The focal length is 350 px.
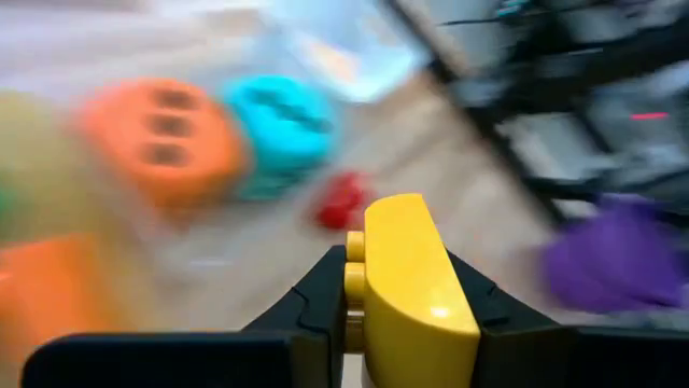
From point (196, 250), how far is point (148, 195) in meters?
0.086

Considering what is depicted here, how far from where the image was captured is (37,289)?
186 mm

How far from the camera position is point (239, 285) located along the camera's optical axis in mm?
280

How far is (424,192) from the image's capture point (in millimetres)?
463

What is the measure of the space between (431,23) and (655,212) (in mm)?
516

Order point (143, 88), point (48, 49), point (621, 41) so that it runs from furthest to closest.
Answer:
point (621, 41) > point (48, 49) > point (143, 88)

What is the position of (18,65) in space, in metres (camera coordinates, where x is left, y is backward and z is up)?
(0.251, -0.264, 0.101)

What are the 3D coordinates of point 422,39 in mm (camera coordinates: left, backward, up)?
(-141, -651, 296)

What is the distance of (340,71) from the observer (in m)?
0.414

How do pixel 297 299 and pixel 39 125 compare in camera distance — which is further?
pixel 39 125

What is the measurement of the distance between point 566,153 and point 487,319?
88.1 cm

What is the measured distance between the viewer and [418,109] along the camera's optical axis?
547mm

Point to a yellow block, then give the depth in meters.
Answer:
(415,291), 0.068 meters

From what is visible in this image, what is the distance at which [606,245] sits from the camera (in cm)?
44.0

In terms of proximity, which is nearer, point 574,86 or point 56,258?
point 56,258

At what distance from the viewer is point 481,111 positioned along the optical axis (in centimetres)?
60.4

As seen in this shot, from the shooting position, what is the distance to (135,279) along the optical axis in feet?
0.796

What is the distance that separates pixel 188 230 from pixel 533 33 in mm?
620
